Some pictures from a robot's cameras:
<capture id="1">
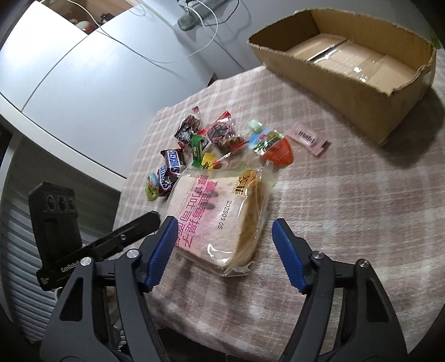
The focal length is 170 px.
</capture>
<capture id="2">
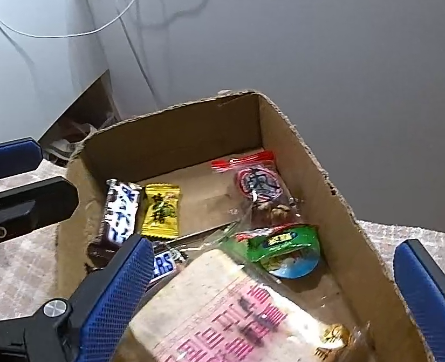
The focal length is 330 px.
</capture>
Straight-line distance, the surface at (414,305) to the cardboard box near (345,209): 9 cm.
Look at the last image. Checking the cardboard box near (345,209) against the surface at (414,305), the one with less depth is the surface at (414,305).
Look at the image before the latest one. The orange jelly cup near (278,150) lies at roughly 16 cm from the camera.
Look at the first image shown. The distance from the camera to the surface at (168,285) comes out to 17 cm.
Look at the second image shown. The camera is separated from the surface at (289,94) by 61 cm.
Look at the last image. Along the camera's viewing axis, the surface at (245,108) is 28 cm out.
